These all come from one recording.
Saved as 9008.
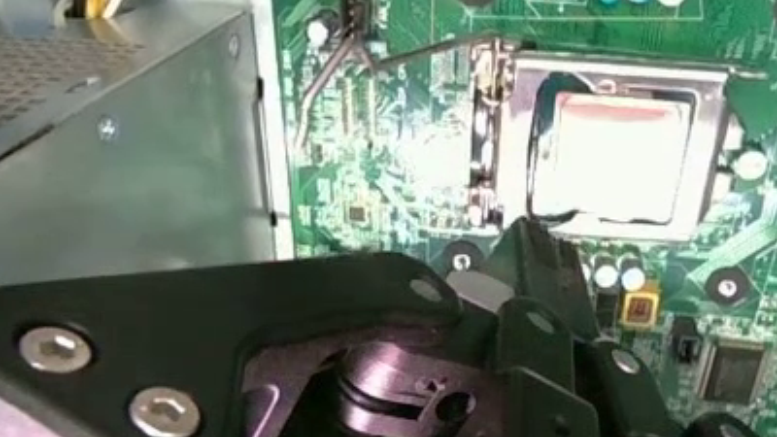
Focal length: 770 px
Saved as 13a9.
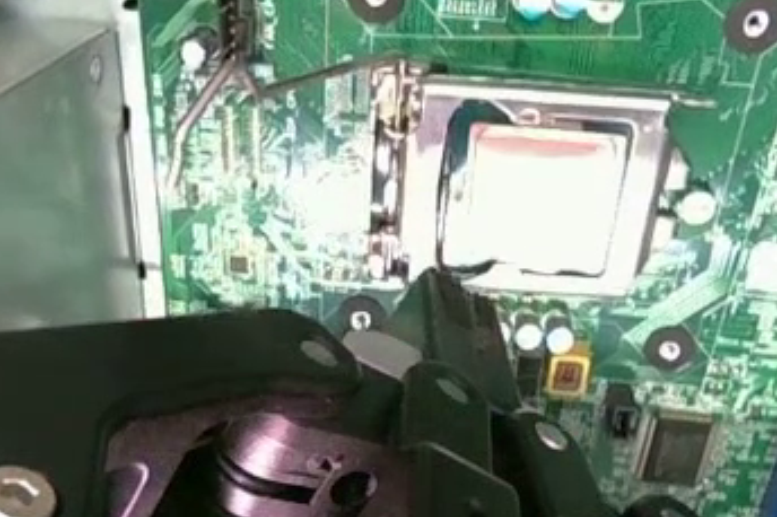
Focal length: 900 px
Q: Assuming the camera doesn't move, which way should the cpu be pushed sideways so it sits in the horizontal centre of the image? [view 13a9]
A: left
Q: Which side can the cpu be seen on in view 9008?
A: right
